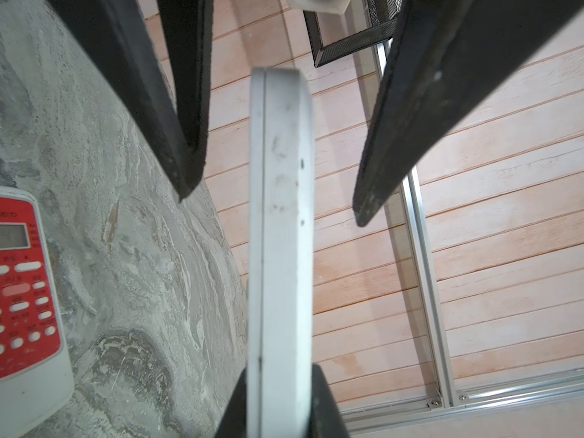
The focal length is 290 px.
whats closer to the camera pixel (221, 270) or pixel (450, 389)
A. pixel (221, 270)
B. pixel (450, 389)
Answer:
A
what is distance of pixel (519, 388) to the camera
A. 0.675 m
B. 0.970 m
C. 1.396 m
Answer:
A
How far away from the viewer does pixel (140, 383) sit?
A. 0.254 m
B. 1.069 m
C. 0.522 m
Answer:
A
